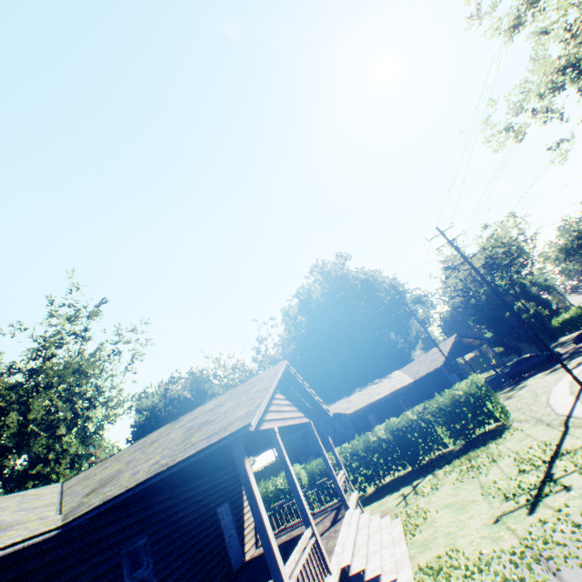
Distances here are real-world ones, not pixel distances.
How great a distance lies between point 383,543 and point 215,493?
714 centimetres

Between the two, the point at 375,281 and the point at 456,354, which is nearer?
the point at 456,354

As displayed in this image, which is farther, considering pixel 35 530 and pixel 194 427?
pixel 194 427

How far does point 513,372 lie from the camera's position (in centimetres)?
2852

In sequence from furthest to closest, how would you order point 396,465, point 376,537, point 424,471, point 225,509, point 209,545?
point 396,465
point 424,471
point 225,509
point 209,545
point 376,537

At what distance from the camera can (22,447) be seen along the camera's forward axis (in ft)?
84.9

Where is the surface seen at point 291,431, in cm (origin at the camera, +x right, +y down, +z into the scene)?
(2, 637, 1320)

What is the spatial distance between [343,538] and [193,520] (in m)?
5.59

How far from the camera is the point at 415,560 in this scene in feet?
25.7

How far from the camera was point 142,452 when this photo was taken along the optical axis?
8719 millimetres

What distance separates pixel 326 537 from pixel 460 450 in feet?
32.7

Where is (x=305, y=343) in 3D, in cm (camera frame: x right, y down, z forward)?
(277, 1028, 5722)

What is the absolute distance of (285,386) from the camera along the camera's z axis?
1186 centimetres

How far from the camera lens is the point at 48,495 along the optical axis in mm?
9383

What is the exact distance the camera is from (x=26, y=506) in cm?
786

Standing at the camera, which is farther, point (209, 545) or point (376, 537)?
point (209, 545)

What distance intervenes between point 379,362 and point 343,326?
851cm

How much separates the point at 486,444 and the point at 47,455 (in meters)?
46.2

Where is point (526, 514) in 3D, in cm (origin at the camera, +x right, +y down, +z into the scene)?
(590, 561, 731)

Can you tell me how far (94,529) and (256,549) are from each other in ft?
27.2

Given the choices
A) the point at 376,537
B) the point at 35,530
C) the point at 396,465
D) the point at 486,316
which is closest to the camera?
the point at 35,530

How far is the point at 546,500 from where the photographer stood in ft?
24.4

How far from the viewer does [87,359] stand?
114 ft
